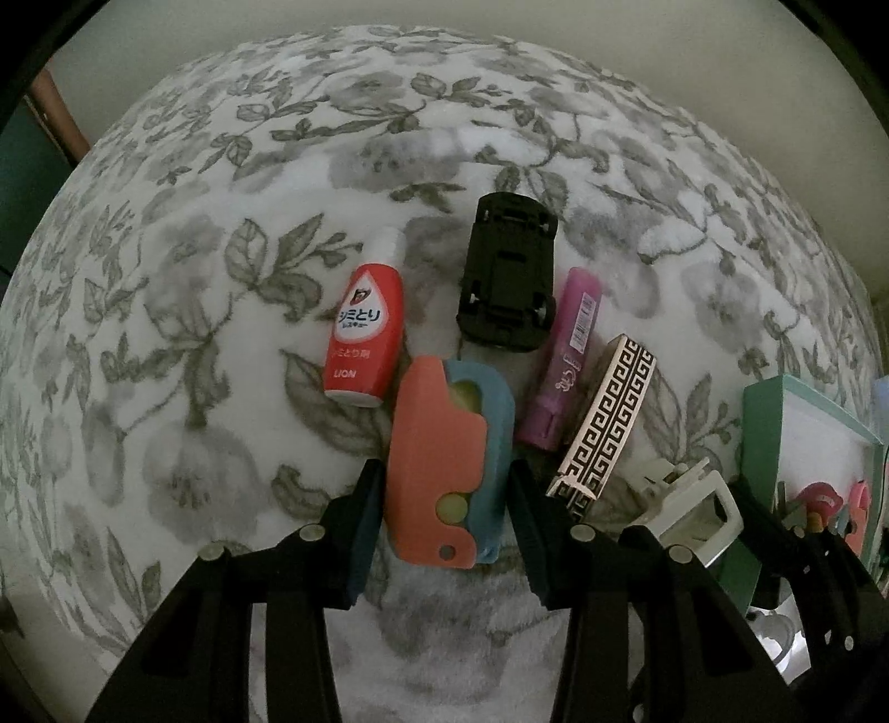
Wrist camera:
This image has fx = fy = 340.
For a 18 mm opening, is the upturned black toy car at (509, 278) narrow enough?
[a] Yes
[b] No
b

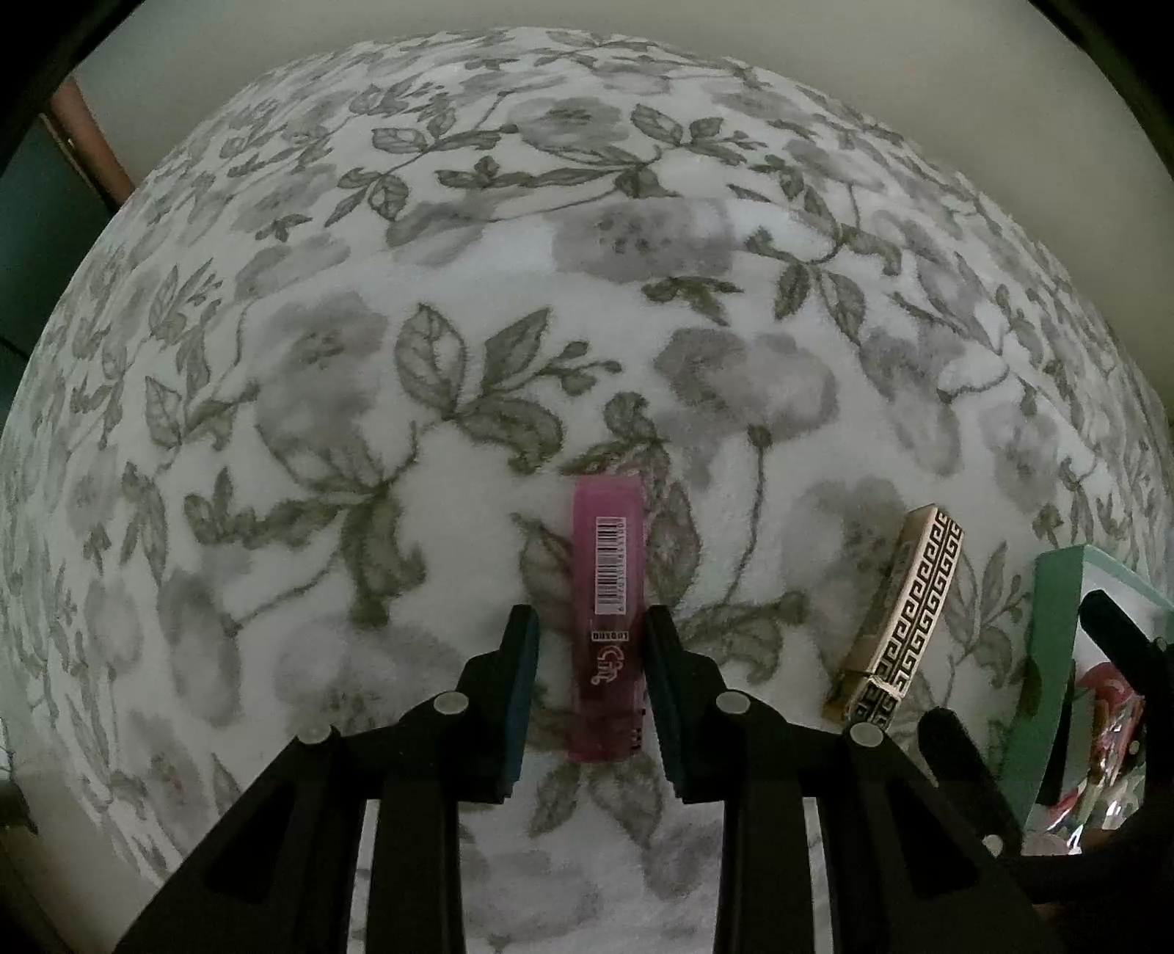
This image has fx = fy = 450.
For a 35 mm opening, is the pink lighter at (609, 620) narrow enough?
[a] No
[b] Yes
b

